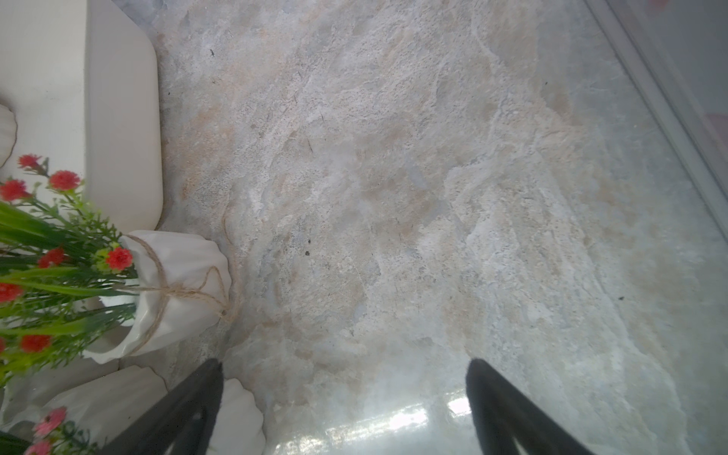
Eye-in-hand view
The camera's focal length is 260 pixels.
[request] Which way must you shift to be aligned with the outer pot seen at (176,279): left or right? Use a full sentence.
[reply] For alignment with the outer pot seen at (176,279), the direction of travel is left.
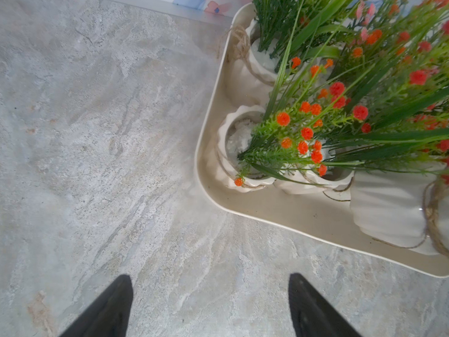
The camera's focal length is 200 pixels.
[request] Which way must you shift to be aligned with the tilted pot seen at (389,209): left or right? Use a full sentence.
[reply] For alignment with the tilted pot seen at (389,209), the direction of travel is right.
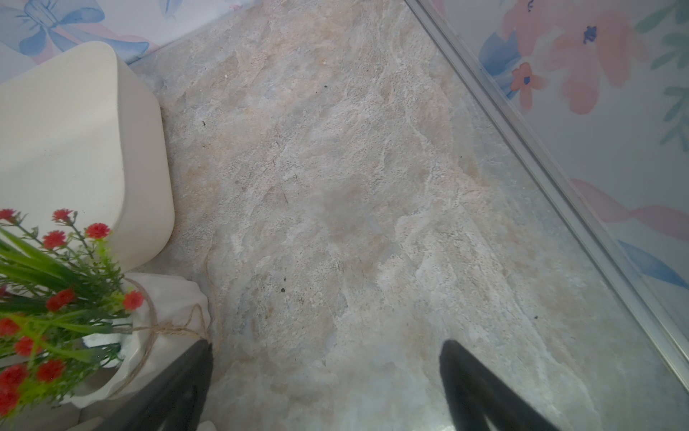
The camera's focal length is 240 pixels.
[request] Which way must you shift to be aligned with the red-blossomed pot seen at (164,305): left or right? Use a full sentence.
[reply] For alignment with the red-blossomed pot seen at (164,305), the direction of travel is left.
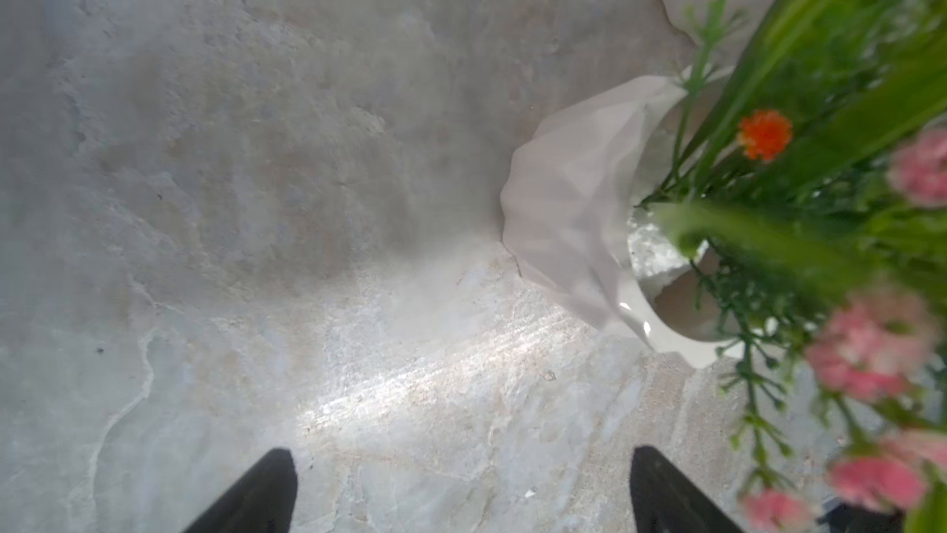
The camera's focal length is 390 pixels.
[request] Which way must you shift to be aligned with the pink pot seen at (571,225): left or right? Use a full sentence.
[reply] For alignment with the pink pot seen at (571,225), the direction of travel is right.
